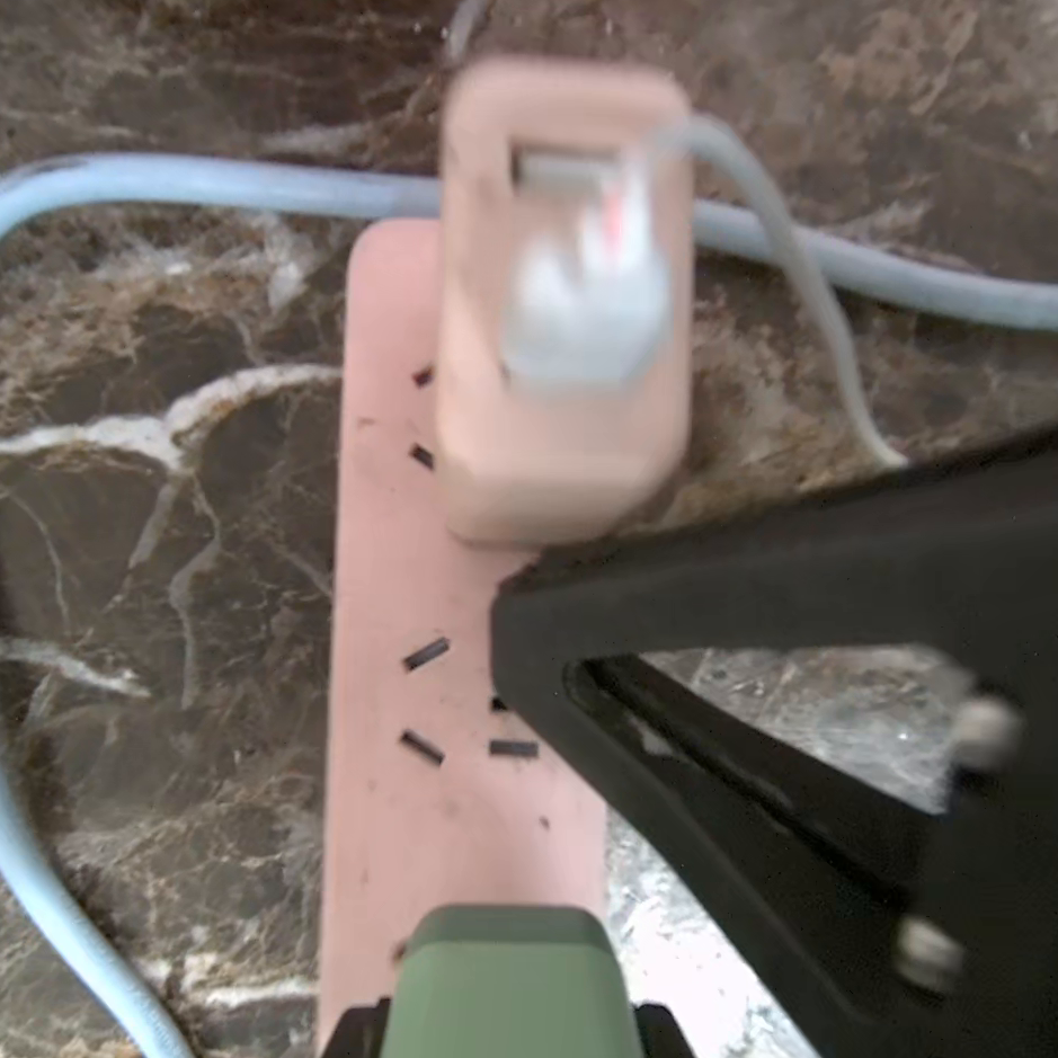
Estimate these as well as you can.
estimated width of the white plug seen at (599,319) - 0.6 in
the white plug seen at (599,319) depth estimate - 3.0 in
